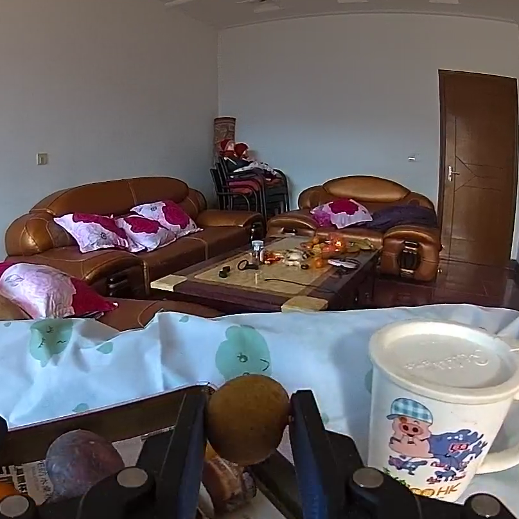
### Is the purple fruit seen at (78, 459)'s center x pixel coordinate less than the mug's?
yes

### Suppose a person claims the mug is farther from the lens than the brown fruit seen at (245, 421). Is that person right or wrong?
right

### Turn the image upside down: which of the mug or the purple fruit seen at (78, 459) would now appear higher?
the purple fruit

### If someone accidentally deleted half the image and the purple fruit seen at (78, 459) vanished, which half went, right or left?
left

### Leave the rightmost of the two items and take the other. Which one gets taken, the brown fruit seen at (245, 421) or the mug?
the brown fruit

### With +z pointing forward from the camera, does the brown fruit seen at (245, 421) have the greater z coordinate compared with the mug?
no

